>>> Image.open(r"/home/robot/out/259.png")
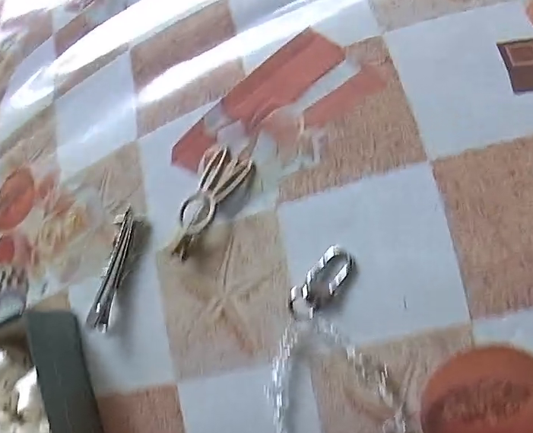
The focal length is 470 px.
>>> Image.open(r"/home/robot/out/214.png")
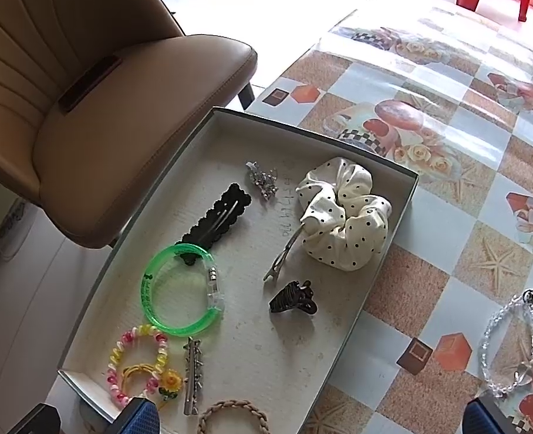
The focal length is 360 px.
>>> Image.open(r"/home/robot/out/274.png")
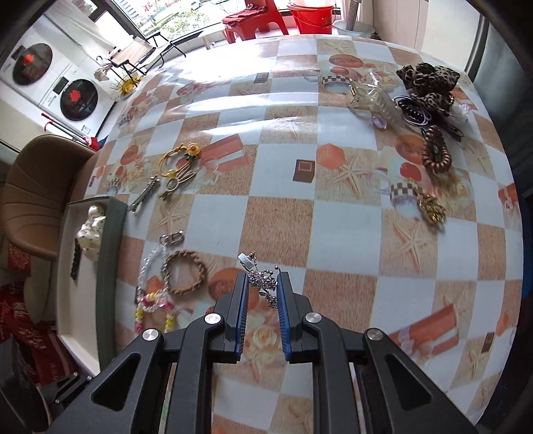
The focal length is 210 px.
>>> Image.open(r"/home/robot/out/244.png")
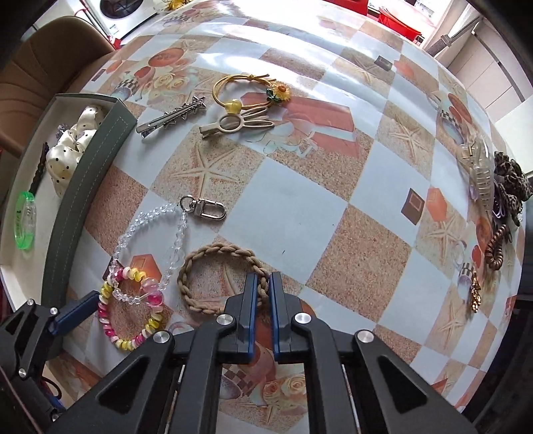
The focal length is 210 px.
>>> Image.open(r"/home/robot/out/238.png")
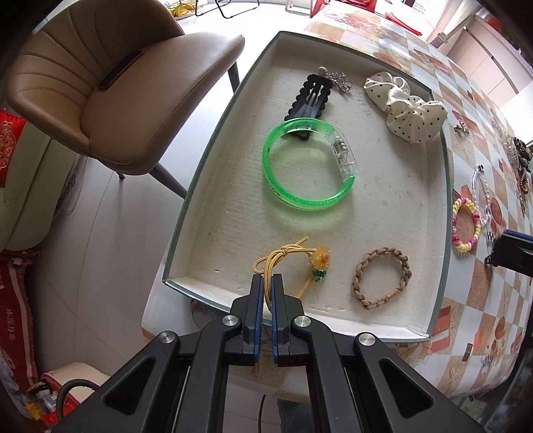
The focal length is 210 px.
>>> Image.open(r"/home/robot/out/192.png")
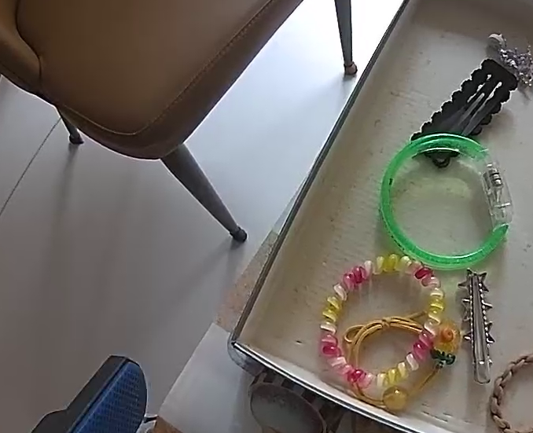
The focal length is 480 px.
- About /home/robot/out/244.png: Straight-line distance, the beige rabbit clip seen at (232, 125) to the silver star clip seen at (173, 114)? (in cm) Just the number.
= 5
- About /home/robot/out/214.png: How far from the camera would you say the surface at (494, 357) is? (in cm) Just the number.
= 23
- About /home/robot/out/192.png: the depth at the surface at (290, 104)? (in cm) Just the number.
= 97
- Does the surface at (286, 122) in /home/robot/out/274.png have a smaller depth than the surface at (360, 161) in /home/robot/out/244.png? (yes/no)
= no
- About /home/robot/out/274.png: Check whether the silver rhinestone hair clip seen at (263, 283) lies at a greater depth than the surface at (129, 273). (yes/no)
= no
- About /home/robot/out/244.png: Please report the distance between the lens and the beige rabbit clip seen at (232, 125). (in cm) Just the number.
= 14
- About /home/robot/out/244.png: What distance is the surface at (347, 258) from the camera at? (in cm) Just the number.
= 13
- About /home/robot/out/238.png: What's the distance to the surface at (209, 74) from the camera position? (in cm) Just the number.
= 36
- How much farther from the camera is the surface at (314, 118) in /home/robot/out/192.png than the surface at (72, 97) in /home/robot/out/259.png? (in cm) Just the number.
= 67
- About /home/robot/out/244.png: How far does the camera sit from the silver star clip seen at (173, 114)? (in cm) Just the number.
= 14
